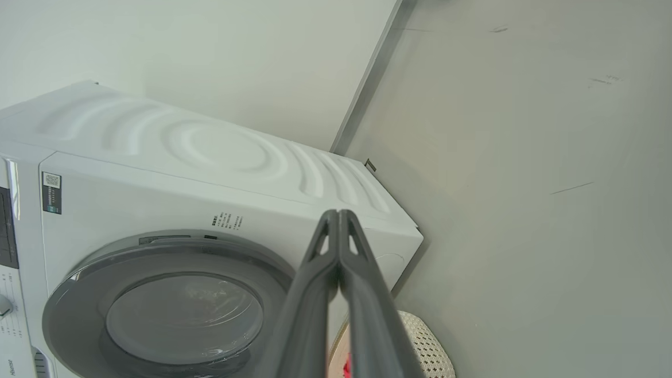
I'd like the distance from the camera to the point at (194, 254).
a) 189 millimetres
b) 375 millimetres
b

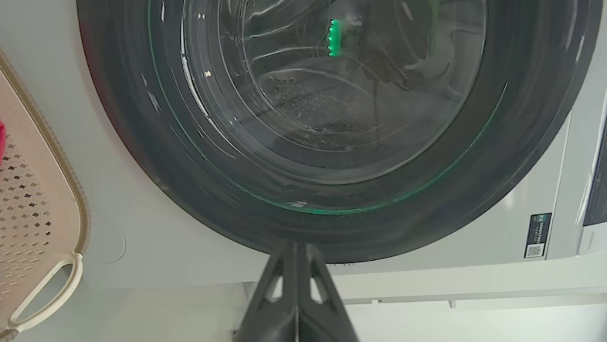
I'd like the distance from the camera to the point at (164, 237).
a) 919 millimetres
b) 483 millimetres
b

